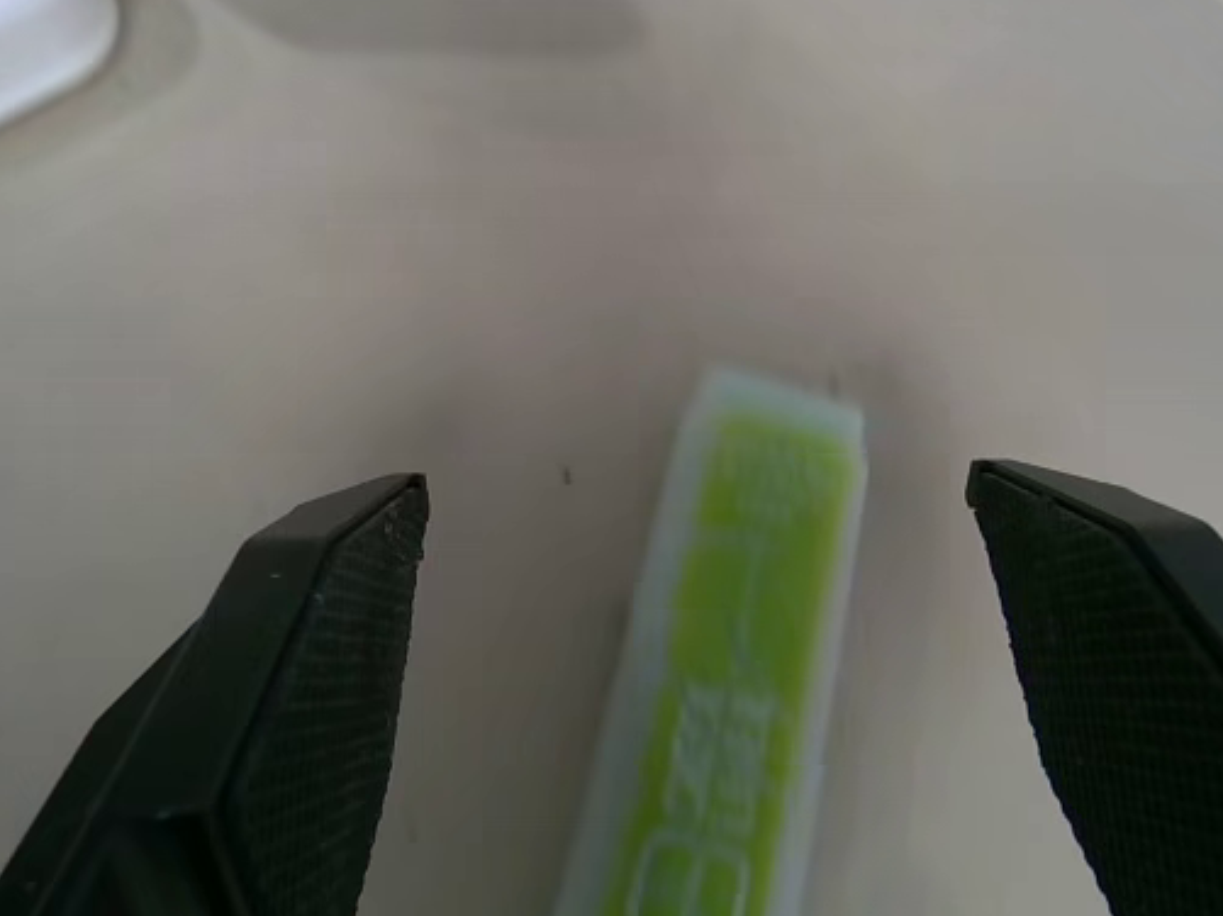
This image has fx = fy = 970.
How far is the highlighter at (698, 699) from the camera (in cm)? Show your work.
Physical size: about 2.5 cm
Endpoints: (616, 678), (826, 734)
Size in the image = sqrt((826 - 616)^2 + (734 - 678)^2) = 217 px
Depth = focal length * physical size / size in the image = 970 * 2.5 / 217 = 11.2 cm
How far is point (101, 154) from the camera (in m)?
0.137
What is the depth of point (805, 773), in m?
0.107
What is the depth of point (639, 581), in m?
0.115
